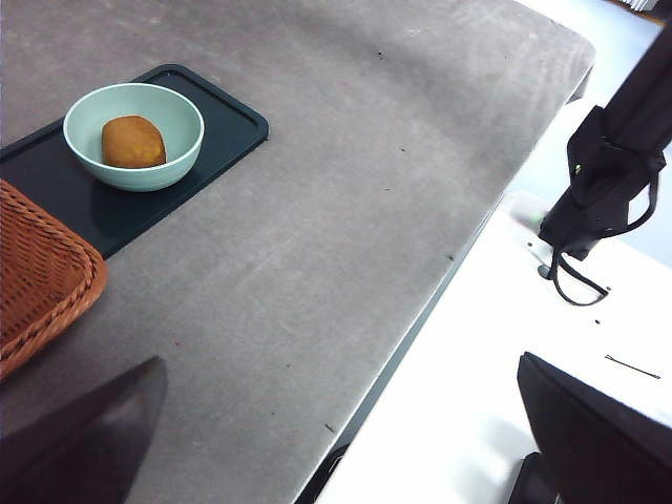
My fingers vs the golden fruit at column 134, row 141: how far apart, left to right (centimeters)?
19.6 cm left.
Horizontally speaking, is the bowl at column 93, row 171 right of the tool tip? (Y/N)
N
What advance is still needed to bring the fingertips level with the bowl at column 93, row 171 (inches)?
It's 12.6 in.
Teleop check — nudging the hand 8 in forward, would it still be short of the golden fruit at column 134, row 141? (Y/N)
Y
